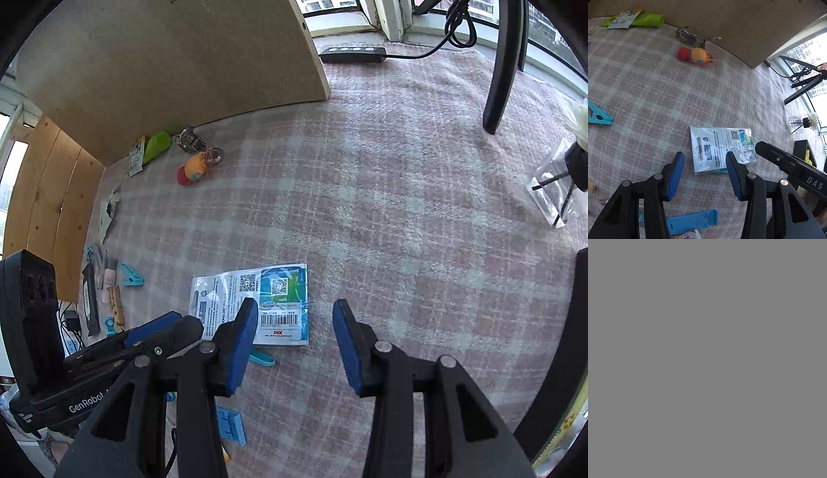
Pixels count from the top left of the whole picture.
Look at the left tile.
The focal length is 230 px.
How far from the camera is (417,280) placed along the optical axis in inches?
4.86

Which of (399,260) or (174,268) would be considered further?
(174,268)

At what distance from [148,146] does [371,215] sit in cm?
30.3

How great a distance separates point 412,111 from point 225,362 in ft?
0.66

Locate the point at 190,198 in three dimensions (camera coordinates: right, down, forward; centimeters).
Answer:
(-10.8, -4.9, 21.4)

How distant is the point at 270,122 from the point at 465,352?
241mm

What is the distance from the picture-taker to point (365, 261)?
13.8 centimetres

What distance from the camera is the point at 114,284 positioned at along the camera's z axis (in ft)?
0.87

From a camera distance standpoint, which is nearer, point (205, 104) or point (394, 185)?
point (394, 185)

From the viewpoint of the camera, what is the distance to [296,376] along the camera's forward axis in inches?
5.56

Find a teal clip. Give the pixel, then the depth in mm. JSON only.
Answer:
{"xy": [263, 357], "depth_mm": 146}

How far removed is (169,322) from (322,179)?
174 mm

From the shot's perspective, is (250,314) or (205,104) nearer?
(250,314)

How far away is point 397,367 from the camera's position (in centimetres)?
6.4

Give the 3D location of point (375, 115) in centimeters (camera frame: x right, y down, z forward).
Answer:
(6.5, -10.4, 15.1)

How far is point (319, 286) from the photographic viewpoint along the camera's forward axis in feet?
0.48

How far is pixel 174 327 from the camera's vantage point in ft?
0.42

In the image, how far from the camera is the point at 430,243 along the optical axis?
0.404 ft
